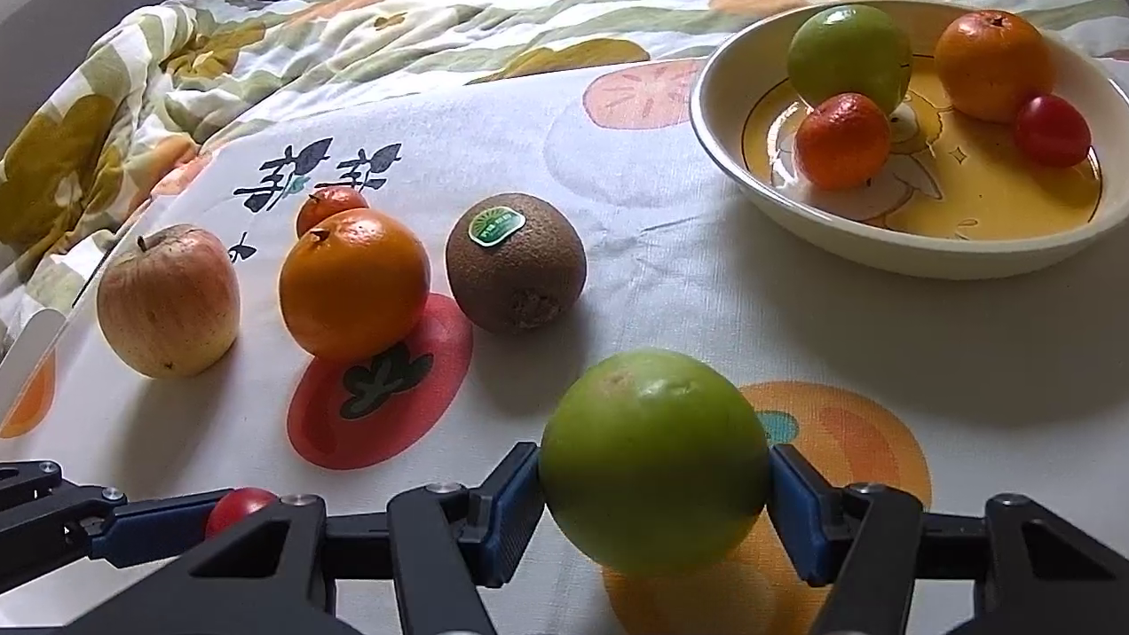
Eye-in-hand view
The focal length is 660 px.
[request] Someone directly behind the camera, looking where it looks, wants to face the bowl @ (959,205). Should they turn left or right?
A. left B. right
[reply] B
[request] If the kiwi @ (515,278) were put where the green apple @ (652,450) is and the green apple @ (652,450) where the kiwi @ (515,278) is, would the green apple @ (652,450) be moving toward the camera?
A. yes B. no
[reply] B
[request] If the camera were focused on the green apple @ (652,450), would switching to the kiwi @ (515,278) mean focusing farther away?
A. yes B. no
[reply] A
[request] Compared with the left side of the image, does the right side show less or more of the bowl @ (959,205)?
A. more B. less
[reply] A
